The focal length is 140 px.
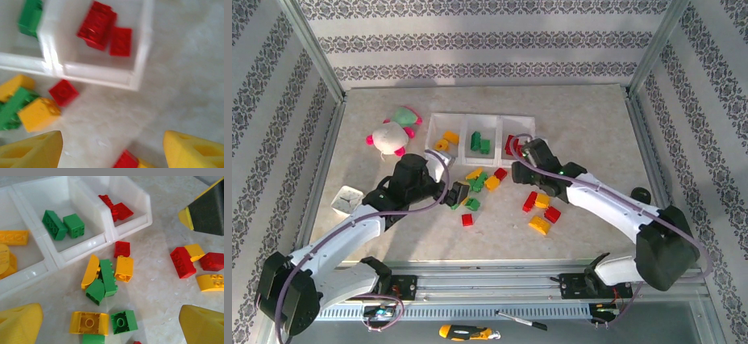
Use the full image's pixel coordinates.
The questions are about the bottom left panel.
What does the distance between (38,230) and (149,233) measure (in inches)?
10.20

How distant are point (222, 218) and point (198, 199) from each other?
0.110 ft

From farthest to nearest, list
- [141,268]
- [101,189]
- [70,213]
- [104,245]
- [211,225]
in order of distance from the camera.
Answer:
[101,189] > [70,213] > [141,268] > [104,245] > [211,225]

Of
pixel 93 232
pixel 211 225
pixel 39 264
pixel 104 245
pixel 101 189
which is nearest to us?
pixel 211 225

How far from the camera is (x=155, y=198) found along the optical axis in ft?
1.436

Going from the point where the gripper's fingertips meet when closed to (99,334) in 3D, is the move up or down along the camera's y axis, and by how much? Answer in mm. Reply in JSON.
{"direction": "down", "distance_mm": 73}

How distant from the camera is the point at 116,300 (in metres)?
0.258

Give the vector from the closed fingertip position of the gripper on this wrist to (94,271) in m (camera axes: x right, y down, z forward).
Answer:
(-0.027, -0.016, 0.154)

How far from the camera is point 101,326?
0.212 m

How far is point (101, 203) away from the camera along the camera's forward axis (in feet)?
0.880

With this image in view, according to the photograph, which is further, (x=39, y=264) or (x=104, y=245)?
(x=104, y=245)

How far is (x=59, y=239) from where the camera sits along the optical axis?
29.6 cm

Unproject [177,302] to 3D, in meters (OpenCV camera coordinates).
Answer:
(0.135, 0.083, 0.272)

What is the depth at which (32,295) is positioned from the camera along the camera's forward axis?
0.241 metres

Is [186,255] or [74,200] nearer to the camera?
[186,255]

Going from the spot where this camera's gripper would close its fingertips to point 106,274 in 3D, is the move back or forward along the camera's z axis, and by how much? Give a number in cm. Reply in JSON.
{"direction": "forward", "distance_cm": 15.3}

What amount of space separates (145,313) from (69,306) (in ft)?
0.453

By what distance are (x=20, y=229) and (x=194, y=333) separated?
353 millimetres

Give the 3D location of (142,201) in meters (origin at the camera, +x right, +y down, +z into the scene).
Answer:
(0.077, -0.137, 0.316)

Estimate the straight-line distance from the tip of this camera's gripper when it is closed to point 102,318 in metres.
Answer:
0.139

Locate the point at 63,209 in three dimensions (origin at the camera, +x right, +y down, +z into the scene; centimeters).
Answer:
(-11.7, -13.2, 34.9)

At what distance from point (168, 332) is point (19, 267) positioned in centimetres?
29.8

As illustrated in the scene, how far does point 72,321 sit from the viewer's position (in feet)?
0.703

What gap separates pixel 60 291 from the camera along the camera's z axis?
0.252 metres

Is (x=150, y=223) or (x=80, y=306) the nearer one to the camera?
(x=80, y=306)

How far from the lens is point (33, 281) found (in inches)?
8.78

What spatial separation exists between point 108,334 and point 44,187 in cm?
31.4
